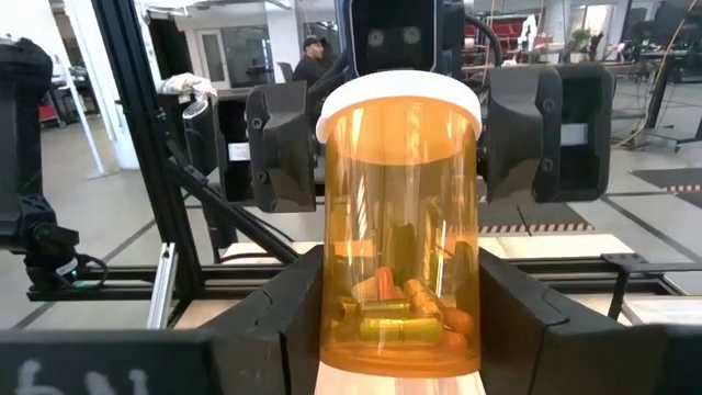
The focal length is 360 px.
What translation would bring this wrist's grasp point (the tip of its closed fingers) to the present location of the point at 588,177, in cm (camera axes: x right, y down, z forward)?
(9.5, -2.8, 5.0)

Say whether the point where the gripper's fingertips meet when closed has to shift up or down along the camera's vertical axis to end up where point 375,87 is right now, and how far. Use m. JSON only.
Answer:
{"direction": "up", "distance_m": 0.047}

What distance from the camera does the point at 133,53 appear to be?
43.1cm

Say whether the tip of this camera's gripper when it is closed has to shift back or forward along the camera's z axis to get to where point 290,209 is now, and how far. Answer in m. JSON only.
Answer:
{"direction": "forward", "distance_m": 0.050}

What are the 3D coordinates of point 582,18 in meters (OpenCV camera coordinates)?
(2.631, -2.091, 4.054)

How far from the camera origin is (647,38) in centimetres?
370.6

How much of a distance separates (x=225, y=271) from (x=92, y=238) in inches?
102.66

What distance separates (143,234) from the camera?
2.57 metres

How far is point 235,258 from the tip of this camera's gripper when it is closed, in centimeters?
60.8

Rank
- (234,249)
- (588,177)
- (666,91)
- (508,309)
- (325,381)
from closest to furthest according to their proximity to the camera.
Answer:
(508,309) → (588,177) → (325,381) → (234,249) → (666,91)

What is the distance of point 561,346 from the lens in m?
0.06

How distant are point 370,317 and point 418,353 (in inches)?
0.52

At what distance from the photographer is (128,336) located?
35 millimetres

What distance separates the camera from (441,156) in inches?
3.49

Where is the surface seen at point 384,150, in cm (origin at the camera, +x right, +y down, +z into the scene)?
(0.7, -1.2, 8.9)

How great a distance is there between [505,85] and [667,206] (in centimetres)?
317.3

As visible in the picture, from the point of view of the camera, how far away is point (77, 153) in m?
4.50

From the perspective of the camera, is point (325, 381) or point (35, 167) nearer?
point (325, 381)

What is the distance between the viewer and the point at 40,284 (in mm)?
578

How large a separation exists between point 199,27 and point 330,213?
4.91m

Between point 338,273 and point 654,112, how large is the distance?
4.97m

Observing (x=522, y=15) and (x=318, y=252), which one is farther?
(x=522, y=15)

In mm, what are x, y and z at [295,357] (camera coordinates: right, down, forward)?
(-12, 31, 69)

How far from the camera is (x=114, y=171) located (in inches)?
155.43

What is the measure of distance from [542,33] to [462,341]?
511.1 centimetres

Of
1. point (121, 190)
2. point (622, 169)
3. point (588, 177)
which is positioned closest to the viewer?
point (588, 177)
